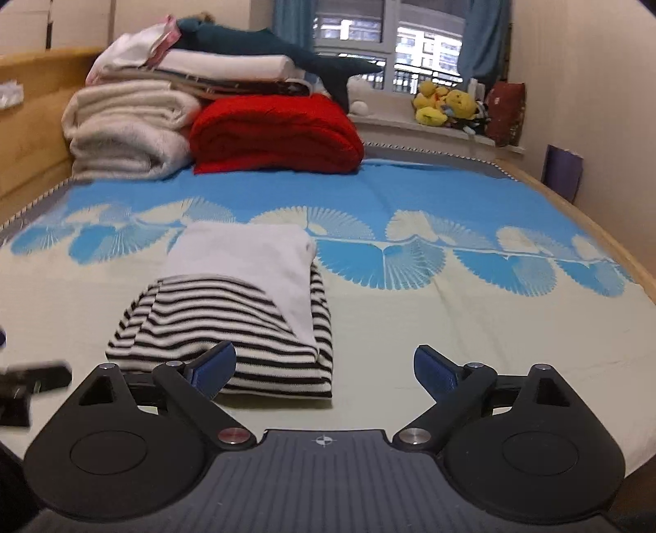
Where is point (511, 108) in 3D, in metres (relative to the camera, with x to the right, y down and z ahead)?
(0.949, -0.858, 1.186)

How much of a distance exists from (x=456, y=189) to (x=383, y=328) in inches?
28.80

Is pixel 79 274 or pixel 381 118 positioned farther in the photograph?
pixel 381 118

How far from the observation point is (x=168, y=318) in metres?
0.30

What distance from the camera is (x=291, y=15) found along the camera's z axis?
4.630 ft

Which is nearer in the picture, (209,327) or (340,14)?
(209,327)

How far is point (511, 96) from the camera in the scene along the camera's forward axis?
45.60 inches

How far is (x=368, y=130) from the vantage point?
1339 mm

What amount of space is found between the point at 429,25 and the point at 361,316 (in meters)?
2.38

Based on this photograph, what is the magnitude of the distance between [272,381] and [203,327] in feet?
0.29

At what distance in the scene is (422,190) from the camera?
2.945 feet

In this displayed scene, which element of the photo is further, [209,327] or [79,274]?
[79,274]

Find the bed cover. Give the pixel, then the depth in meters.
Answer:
[451,328], 0.411 meters

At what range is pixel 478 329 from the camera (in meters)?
0.41

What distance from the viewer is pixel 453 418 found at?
62 millimetres

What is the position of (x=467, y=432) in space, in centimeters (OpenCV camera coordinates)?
(3.0, 3.3, 5.5)

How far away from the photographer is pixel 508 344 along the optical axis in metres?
0.38

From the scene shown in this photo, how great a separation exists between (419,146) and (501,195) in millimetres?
567
